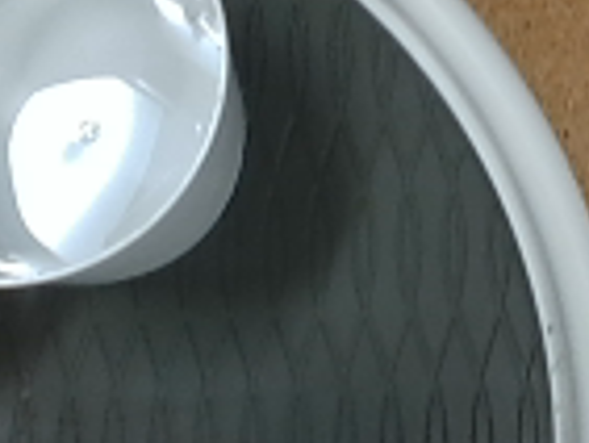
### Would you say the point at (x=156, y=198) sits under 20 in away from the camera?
Yes.

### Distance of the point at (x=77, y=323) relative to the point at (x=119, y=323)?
0.4 in.

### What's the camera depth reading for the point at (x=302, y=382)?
11.1 in.

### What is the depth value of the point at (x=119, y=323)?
11.2 in.

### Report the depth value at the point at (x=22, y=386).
11.2 in.

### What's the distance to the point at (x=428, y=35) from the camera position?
11.1 in.

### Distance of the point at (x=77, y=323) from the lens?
11.2 in.

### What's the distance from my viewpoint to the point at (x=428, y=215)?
11.2 in.

